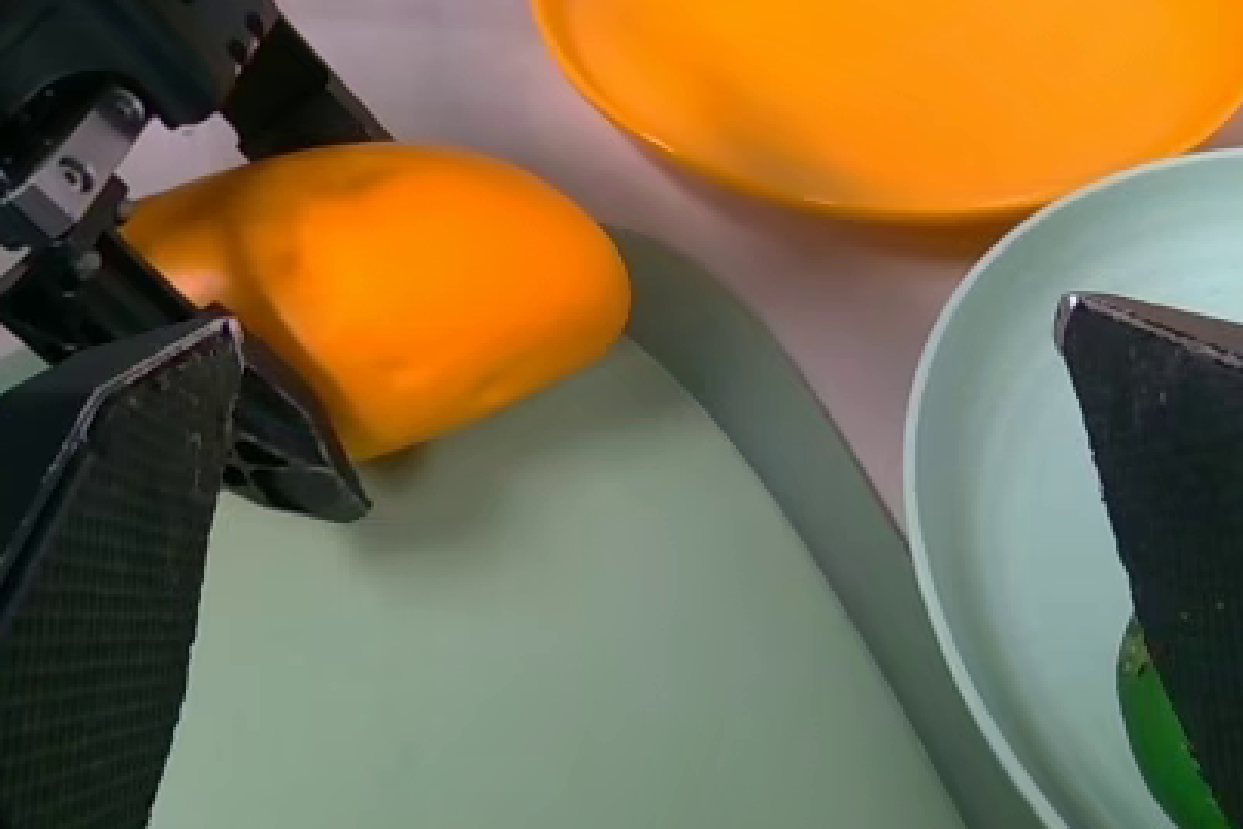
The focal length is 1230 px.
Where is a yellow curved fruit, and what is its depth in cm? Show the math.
Position in the image: (428, 283)
Opposite edges: (338, 148), (439, 433)
Apparent size = sqrt((439 - 338)**2 + (433 - 148)**2) = 302 px
Physical size ~ 5.6 cm
Depth = focal length * physical size / apparent size = 1230 * 5.6 / 302 = 22.8 cm
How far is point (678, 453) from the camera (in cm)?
24.5
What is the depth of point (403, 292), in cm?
21.4
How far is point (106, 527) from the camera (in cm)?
7.4
